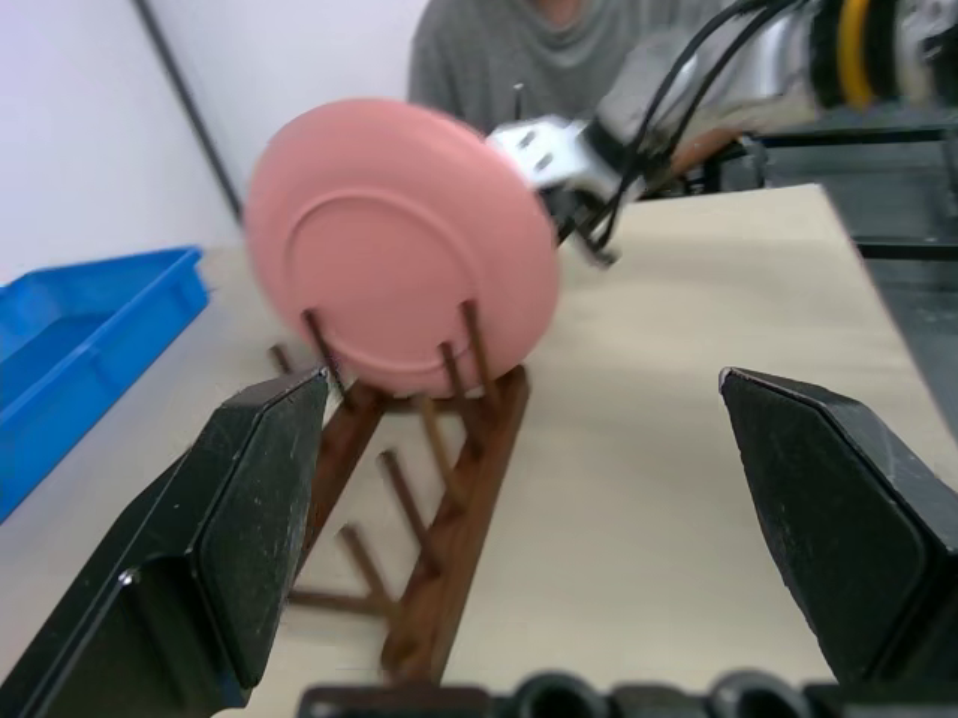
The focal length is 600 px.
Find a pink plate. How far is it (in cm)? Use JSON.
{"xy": [386, 217], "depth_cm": 30.9}
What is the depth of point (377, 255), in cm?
32.5
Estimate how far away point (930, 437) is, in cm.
29.0
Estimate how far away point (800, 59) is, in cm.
29.6
